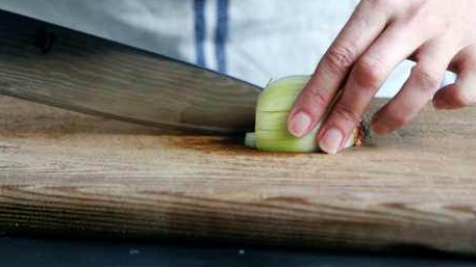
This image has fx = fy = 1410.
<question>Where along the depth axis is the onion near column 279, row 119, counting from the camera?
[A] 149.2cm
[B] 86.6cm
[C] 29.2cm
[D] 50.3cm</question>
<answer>[B] 86.6cm</answer>
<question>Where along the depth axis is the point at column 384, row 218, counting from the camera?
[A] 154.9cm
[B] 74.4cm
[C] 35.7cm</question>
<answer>[B] 74.4cm</answer>
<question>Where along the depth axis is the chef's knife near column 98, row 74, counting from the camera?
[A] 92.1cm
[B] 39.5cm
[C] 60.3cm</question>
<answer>[A] 92.1cm</answer>
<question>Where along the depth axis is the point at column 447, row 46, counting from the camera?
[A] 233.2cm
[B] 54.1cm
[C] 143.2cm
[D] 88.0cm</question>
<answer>[D] 88.0cm</answer>
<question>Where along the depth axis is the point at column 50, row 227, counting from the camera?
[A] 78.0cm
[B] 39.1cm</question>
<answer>[A] 78.0cm</answer>
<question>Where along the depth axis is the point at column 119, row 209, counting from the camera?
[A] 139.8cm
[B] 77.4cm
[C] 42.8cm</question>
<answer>[B] 77.4cm</answer>
